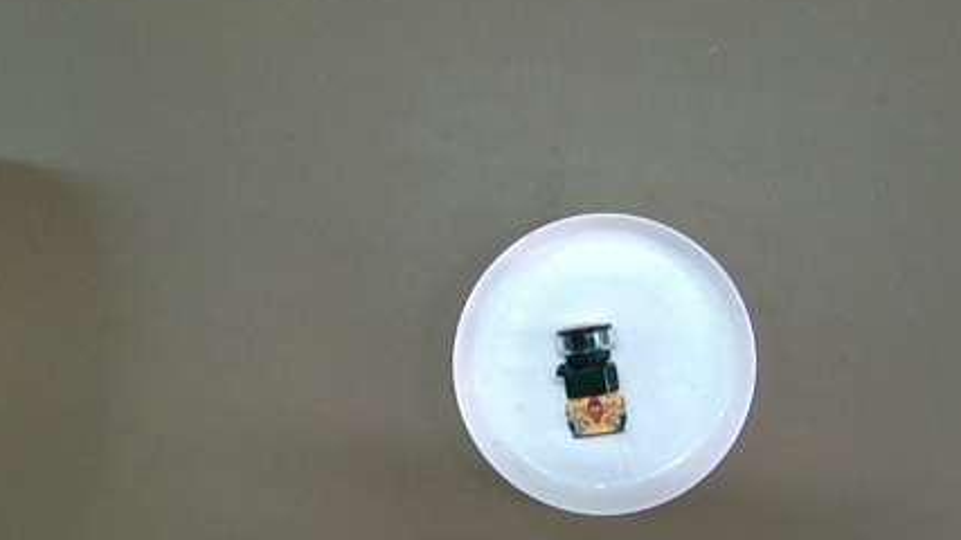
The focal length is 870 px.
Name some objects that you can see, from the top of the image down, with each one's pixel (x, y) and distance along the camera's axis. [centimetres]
- white plastic object: [685, 349]; 54.3 cm
- small black orange toy: [595, 403]; 53.7 cm

